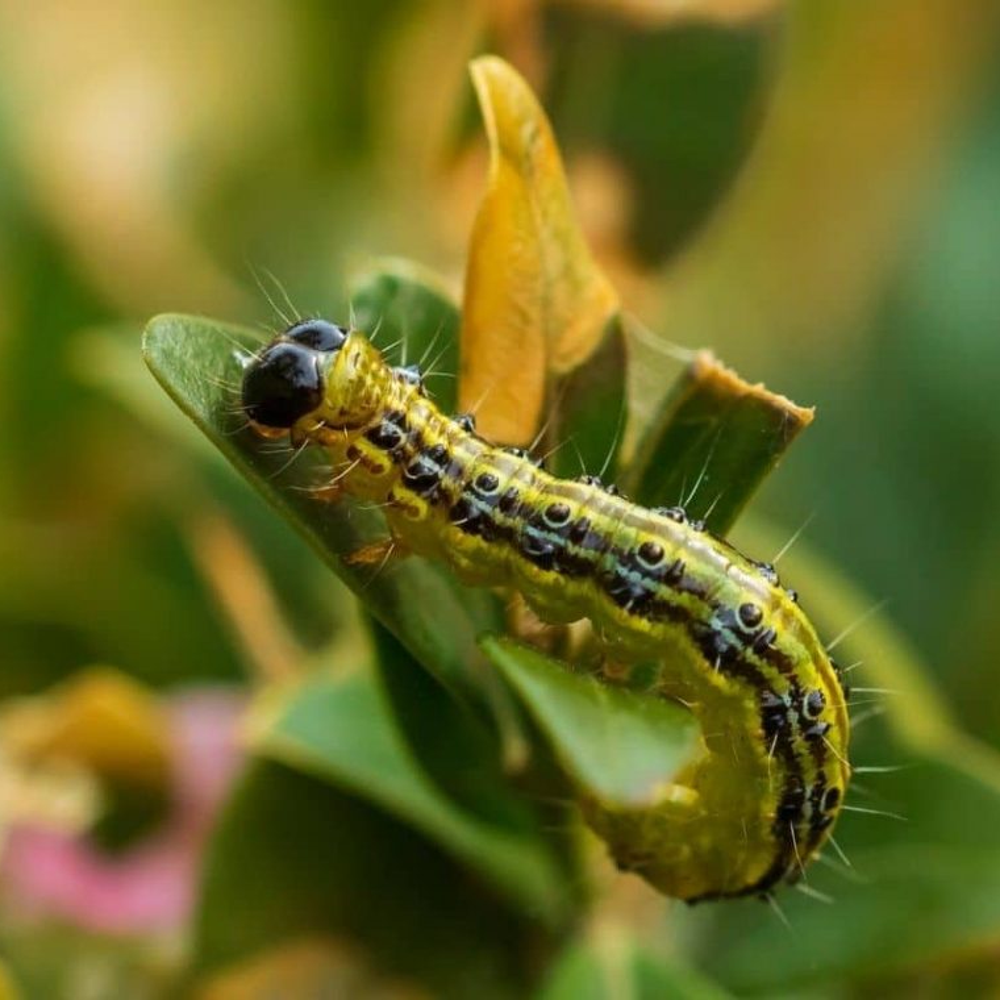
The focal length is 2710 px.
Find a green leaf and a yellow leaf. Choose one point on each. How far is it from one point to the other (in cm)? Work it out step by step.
Green leaf: at (321, 524), depth ~ 7.8 cm
Yellow leaf: at (523, 266), depth ~ 7.8 cm
Gap across the image ~ 0.9 cm
Depth gap = 7.8 - 7.8 = 0.0 cm
Total distance = sqrt(gap across the image**2 + depth gap**2) = sqrt(0.9**2 + 0.0**2) = 0.9 cm
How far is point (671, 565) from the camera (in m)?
0.079
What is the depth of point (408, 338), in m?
0.083
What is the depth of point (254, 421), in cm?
7.8
